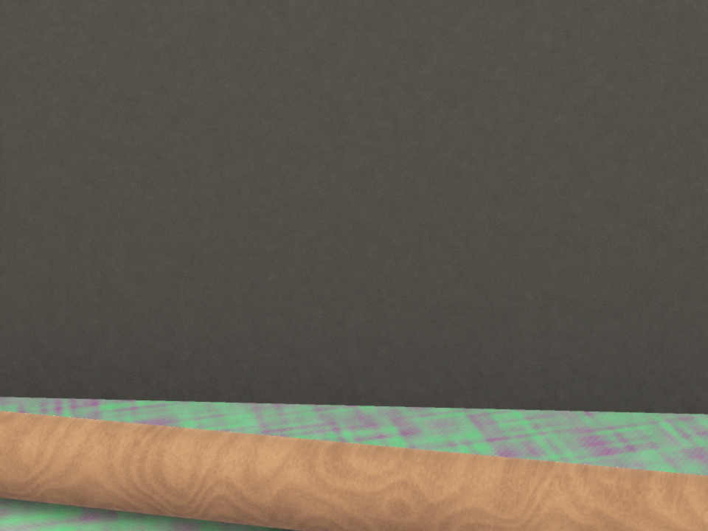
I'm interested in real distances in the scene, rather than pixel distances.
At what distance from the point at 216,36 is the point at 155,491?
14.2 centimetres

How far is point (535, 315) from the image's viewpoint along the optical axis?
17.92 inches

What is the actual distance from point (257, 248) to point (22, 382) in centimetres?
9.6

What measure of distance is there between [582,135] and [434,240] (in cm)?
5.7

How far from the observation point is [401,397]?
1.542 ft

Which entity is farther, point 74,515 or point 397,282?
point 397,282

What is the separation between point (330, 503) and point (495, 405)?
0.350 feet

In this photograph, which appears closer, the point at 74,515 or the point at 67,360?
the point at 74,515

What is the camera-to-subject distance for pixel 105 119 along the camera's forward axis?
45.5 centimetres

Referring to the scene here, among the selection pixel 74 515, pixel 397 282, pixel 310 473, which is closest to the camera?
pixel 310 473

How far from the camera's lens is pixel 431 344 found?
46.3cm

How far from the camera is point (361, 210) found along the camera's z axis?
0.452 m

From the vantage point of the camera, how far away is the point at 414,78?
43.7 centimetres

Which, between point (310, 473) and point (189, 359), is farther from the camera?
point (189, 359)

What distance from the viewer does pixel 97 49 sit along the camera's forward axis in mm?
448

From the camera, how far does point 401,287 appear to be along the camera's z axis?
458mm

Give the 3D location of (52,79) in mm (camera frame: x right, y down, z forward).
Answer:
(-95, -59, 453)

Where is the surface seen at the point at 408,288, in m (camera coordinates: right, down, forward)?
(0.017, 0.007, 0.458)

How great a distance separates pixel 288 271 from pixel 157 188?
0.163 ft

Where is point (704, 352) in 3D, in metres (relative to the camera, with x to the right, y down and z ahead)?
(0.110, 0.027, 0.451)

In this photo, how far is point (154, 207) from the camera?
18.16 inches

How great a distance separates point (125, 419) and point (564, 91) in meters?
0.175

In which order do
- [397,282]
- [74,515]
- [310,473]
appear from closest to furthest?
1. [310,473]
2. [74,515]
3. [397,282]
